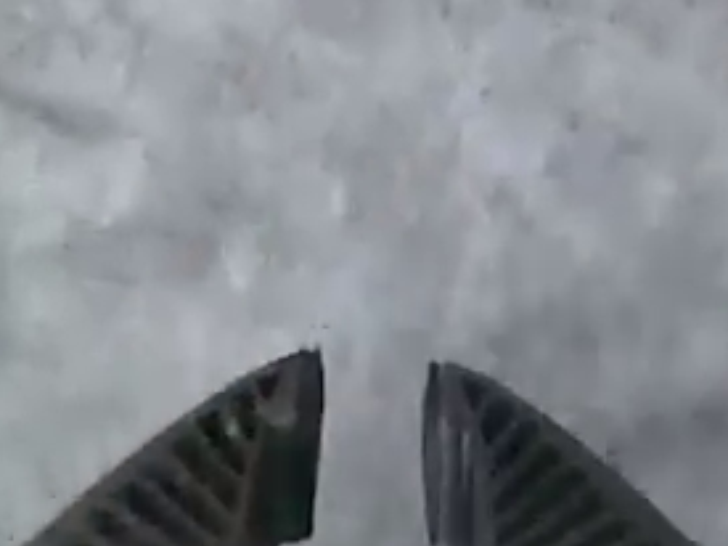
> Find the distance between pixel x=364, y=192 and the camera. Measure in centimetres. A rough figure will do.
16 centimetres
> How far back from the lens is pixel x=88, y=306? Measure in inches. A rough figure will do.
6 inches
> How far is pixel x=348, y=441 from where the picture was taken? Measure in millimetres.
151 millimetres
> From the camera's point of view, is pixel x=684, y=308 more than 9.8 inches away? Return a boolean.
false
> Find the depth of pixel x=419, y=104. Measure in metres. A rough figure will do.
0.16 metres
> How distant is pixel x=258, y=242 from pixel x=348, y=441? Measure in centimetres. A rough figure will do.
3 centimetres
